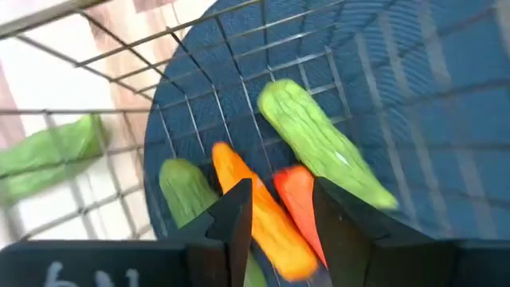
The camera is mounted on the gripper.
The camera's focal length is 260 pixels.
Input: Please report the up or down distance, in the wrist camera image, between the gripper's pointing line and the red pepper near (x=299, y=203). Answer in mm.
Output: down: 57 mm
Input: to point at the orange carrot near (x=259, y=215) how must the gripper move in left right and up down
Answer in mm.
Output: left: 10 mm; down: 68 mm
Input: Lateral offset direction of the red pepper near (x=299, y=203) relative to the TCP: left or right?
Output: right
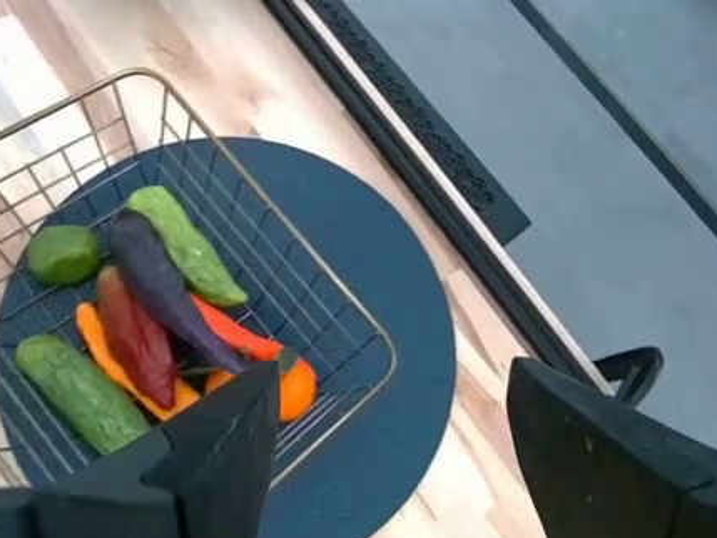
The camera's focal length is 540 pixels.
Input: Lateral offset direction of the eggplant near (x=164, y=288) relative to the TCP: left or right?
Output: left
